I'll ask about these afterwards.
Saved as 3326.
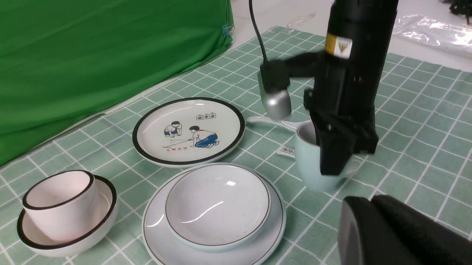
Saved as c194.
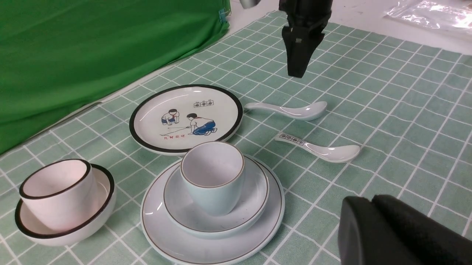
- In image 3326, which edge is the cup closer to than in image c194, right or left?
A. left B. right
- A.
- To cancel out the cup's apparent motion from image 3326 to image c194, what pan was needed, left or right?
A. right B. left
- A.
